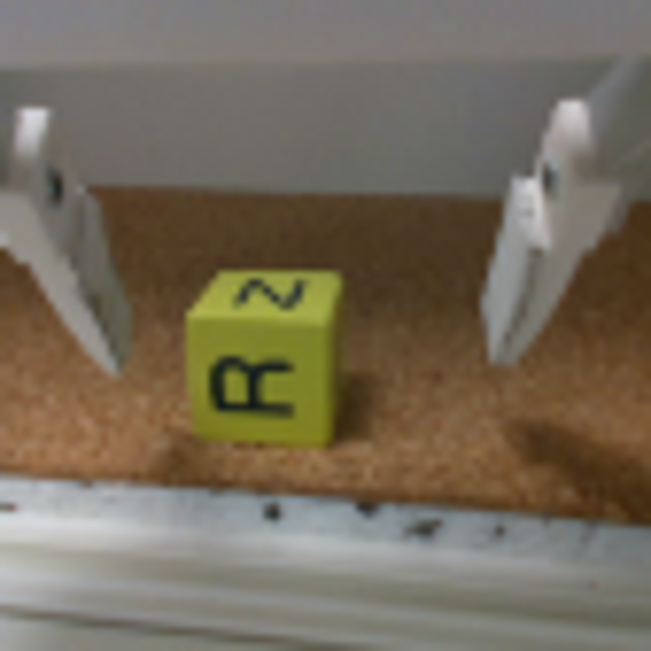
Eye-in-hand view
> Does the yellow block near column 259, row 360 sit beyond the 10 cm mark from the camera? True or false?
True.
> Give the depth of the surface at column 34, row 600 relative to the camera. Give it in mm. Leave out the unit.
169
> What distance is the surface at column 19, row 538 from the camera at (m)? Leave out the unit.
0.19
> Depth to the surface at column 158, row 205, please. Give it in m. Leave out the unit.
0.45
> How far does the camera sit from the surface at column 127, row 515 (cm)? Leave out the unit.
19
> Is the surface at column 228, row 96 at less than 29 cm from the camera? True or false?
False.
